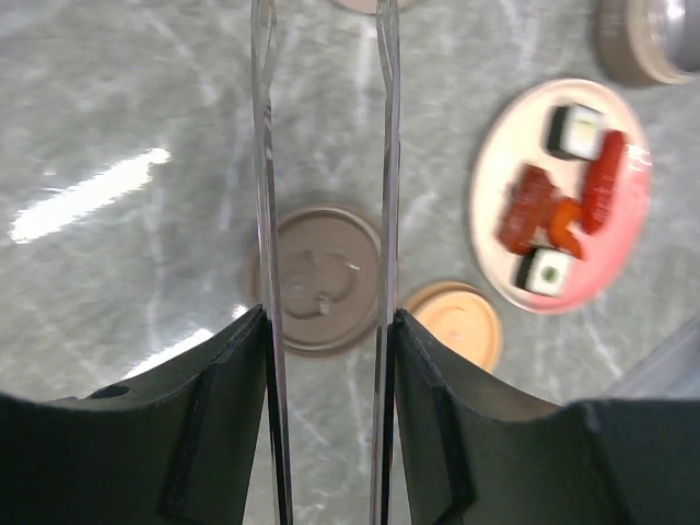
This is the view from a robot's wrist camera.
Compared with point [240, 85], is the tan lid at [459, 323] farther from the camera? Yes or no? Yes
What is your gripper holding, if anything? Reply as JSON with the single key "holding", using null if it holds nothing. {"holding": null}
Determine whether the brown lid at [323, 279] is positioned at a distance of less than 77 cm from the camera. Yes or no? Yes
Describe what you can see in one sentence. Two gripper fingers reach over a shiny gray marbled surface with round brown and tan lid-like discs, a pink plate of sushi-like pieces and other food-like items, and a metallic container at the upper right.
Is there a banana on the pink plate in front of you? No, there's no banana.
